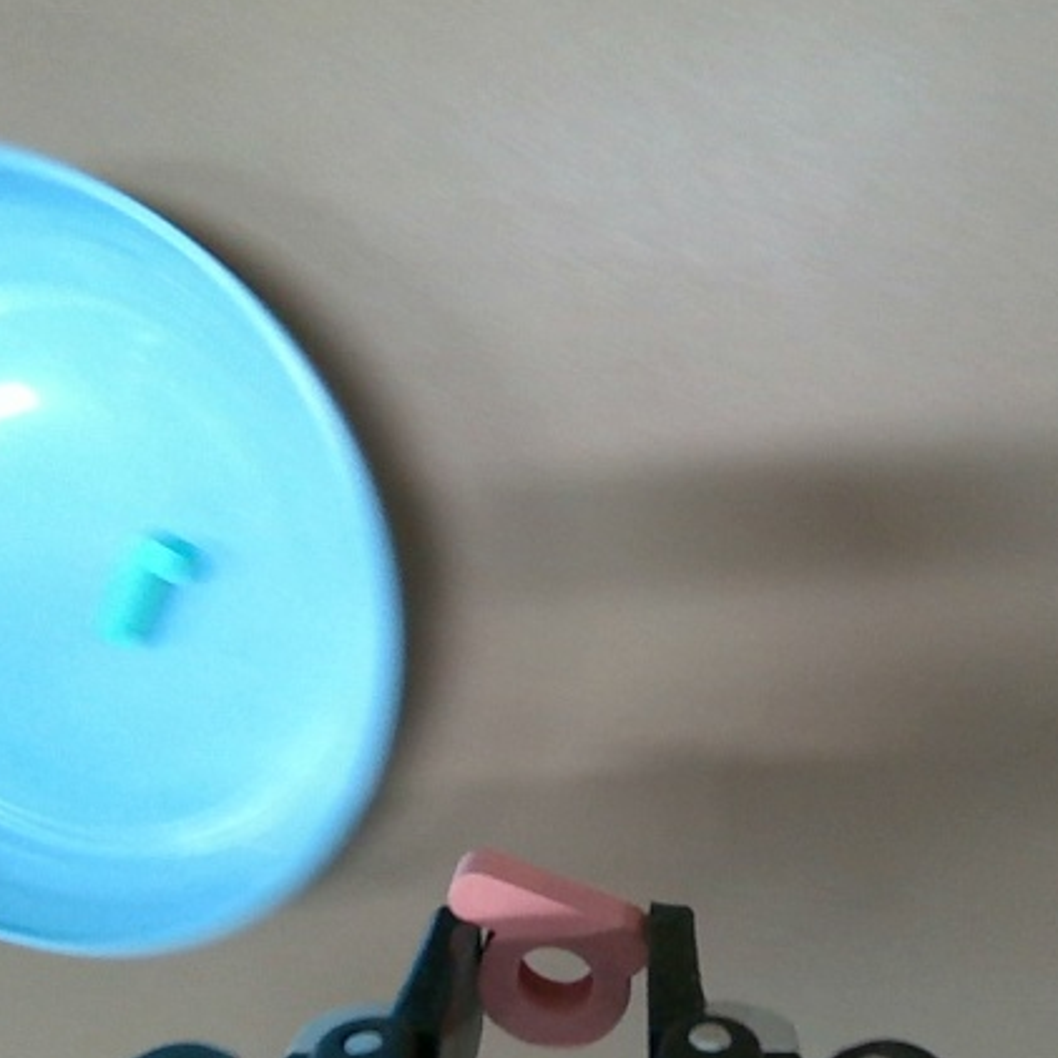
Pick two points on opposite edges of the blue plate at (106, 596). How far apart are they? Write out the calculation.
Real size ≈ 18.8 cm
Edges: (105, 187), (105, 953)
Size in pixels = 953 − 187 = 766 px
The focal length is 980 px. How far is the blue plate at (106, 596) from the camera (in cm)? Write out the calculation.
Distance = focal length × real size / size in pixels = 980 × 18.8 / 766 = 24.1 cm
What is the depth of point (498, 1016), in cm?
15.1
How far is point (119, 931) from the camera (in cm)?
25.4
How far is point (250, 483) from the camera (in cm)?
23.2
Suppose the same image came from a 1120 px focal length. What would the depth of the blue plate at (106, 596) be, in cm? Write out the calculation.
Distance = focal length × real size / size in pixels = 1120 × 18.8 / 766 = 27.5 cm
